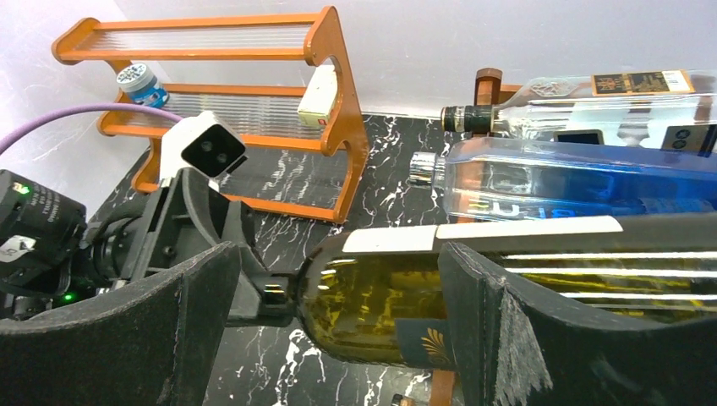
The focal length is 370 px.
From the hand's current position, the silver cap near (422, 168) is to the right.
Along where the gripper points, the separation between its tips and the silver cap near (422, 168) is 15.7cm.
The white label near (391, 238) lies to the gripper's right.
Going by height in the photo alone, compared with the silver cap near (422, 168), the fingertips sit lower.
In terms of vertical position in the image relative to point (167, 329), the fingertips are further up.
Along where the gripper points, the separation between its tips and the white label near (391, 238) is 2.3cm.
